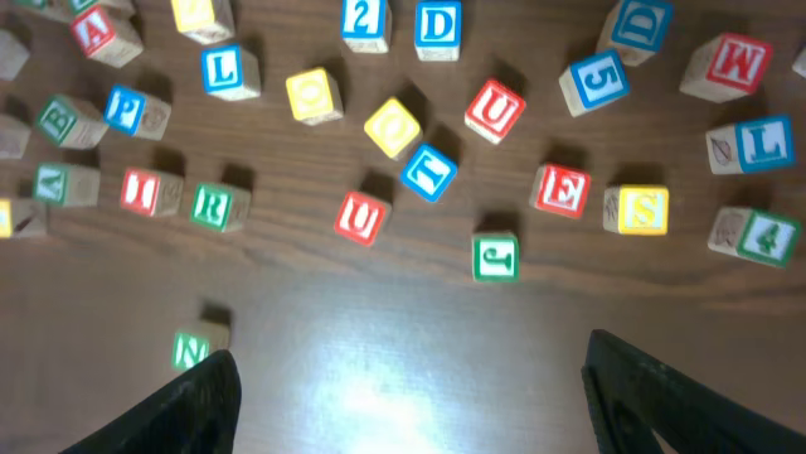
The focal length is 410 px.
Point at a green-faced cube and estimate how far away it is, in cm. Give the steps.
Location: (496, 252)
Opposite edges: (496, 233), (496, 281)
Span in pixels = 281 - 233 = 48 px
True span ~ 3.3 cm
Depth = focal length * true span / span in pixels = 410 * 3.3 / 48 = 28.2 cm
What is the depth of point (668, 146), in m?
0.29
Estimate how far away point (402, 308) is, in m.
0.32
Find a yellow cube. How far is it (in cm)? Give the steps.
Location: (393, 130)
Opposite edges: (376, 111), (411, 146)
Span in pixels = sqrt((411 - 376)**2 + (146 - 111)**2) = 49 px
True span ~ 3.4 cm
Depth = focal length * true span / span in pixels = 410 * 3.4 / 49 = 28.4 cm
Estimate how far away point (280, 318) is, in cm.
33.8
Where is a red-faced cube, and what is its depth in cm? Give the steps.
Location: (494, 112)
Opposite edges: (479, 133), (509, 89)
Span in pixels = sqrt((509 - 479)**2 + (133 - 89)**2) = 53 px
True span ~ 3.4 cm
Depth = focal length * true span / span in pixels = 410 * 3.4 / 53 = 26.3 cm
